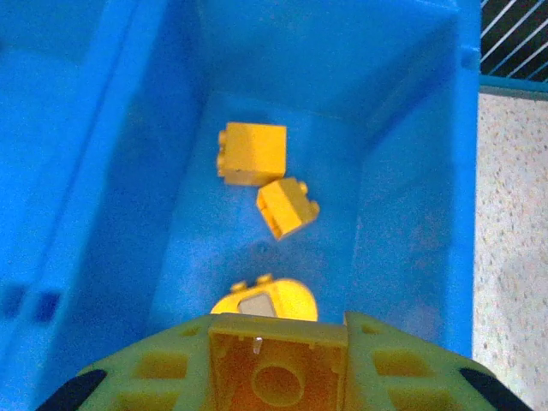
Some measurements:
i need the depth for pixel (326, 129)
253 mm
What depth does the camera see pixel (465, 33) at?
154 mm
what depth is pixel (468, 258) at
128 mm
